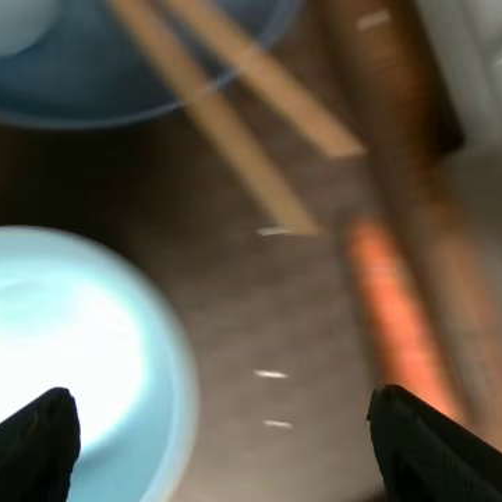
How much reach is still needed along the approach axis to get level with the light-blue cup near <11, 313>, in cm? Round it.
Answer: About 9 cm
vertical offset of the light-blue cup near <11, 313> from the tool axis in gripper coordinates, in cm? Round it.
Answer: Down by 4 cm
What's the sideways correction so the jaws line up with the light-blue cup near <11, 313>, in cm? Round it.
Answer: Left by 9 cm
